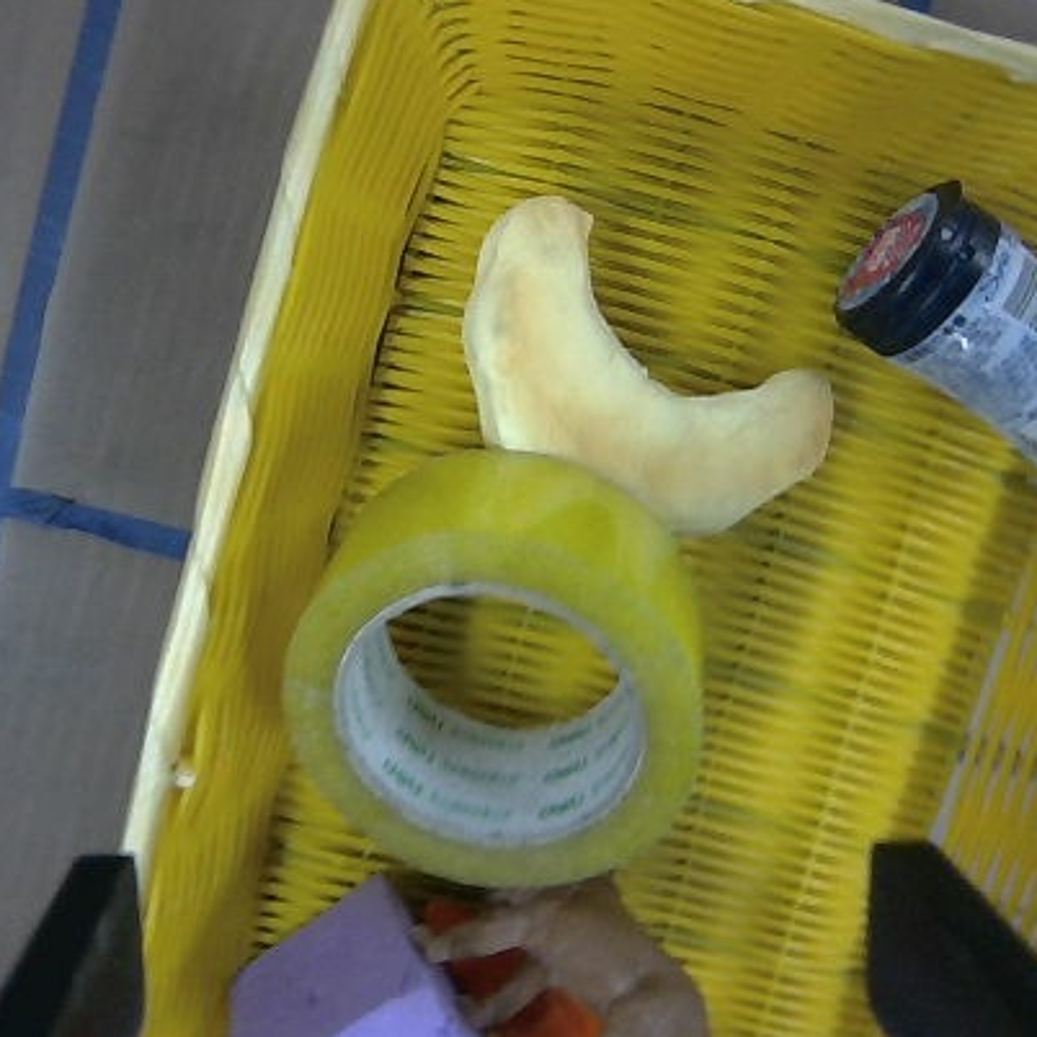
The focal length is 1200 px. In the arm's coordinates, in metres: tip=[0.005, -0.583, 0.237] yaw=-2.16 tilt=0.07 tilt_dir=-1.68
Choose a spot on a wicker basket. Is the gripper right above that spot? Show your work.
Wicker basket: pixel (966, 646)
Spot straight below the gripper: (412, 577)
Gap right in the image: about 0.177 m
Gap up in the image: about -0.027 m
Image right, in the arm's axes = (cos(yaw), sin(yaw)) = (cos(-2.16), sin(-2.16)) = (-0.556, -0.831)
Image up, in the arm's axes = (-sin(yaw), cos(yaw)) = (0.831, -0.556)
Move = gap right * image right + gap up * image up = 0.177 * (-0.556, -0.831) + (-0.027) * (0.831, -0.556) = (-0.121, -0.132) m
Goal = tip + move = (0.005, -0.583) + (-0.121, -0.132) = (-0.116, -0.715) m
Distance to move = sqrt((-0.121)^2 + (-0.132)^2) = 0.179 m
Lined up (within 0.02 m)? 0.179 >= 0.02, so no
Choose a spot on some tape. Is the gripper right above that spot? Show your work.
Tape: pixel (473, 800)
Spot straight below the gripper: (412, 577)
Gap right in the image: about 0.013 m
Gap up in the image: about -0.057 m
Image right, in the arm's axes = (cos(yaw), sin(yaw)) = (cos(-2.16), sin(-2.16)) = (-0.556, -0.831)
Image up, in the arm's axes = (-sin(yaw), cos(yaw)) = (0.831, -0.556)
Move = gap right * image right + gap up * image up = 0.013 * (-0.556, -0.831) + (-0.057) * (0.831, -0.556) = (-0.055, 0.021) m
Goal = tip + move = (0.005, -0.583) + (-0.055, 0.021) = (-0.050, -0.562) m
Distance to move = sqrt((-0.055)^2 + 0.021^2) = 0.059 m
Lined up (within 0.02 m)? 0.059 >= 0.02, so no
